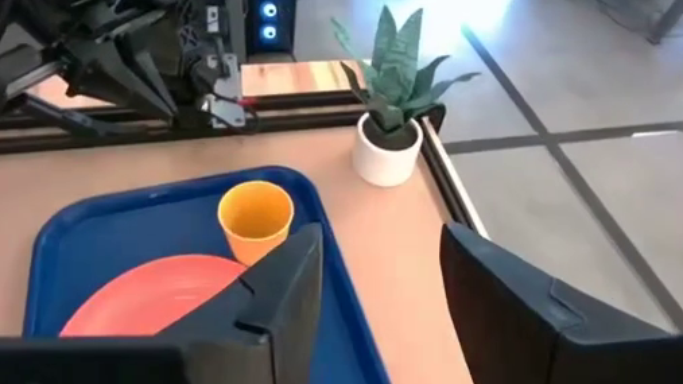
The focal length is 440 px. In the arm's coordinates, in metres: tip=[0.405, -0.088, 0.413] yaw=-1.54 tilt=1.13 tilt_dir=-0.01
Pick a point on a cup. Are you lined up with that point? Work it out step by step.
Cup: pixel (255, 206)
Spot straight below the gripper: below the picture
Offset right in the picture ≈ -0.095 m
Offset up in the picture ≈ 0.269 m
Picture right, in the arm's axes = (cos(yaw), sin(yaw)) = (cos(-1.54), sin(-1.54)) = (0.031, -1.000)
Picture up, in the arm's axes = (-sin(yaw), cos(yaw)) = (1.000, 0.031)
Move = offset right * picture right + offset up * picture up = -0.095 * (0.031, -1.000) + 0.269 * (1.000, 0.031) = (0.266, 0.103) m
Goal = tip + move = (0.405, -0.088) + (0.266, 0.103) = (0.671, 0.015) m
Length of the move = sqrt(0.266^2 + 0.103^2) = 0.285 m
Lined up (within 0.02 m)? 0.285 >= 0.02, so no
